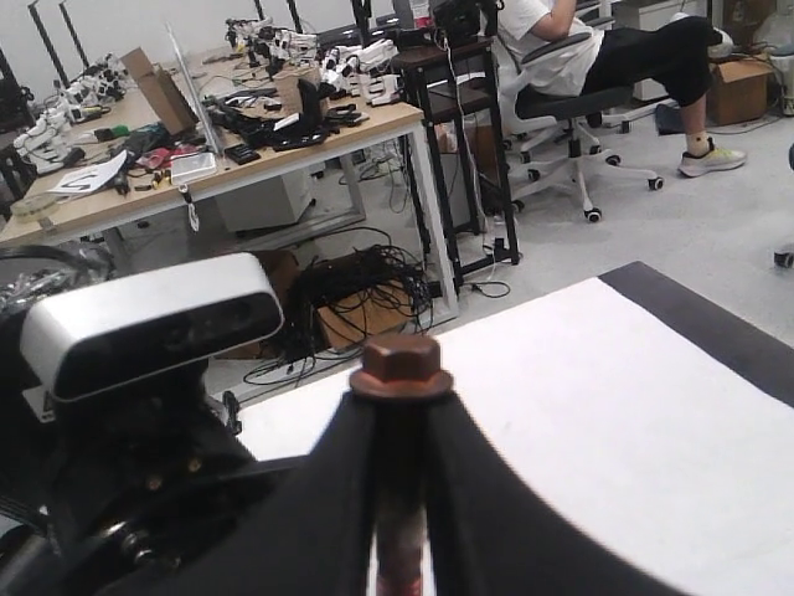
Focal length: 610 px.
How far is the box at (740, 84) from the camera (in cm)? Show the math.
True size ≈ 28.9 cm
Opposite edges: (740, 61), (740, 122)
Size in the image = 122 − 61 = 61 px
Distance from the camera = focal length × true size ÷ size in the image = 610 × 28.9 ÷ 61 = 289.0 cm
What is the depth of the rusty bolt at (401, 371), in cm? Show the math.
True size ≈ 1.2 cm
Opposite edges: (401, 335), (401, 399)
Size in the image = 399 − 335 = 64 px
Distance from the camera = focal length × true size ÷ size in the image = 610 × 1.2 ÷ 64 = 11.4 cm
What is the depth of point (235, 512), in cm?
19.8
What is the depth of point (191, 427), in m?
0.215
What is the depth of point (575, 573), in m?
0.064
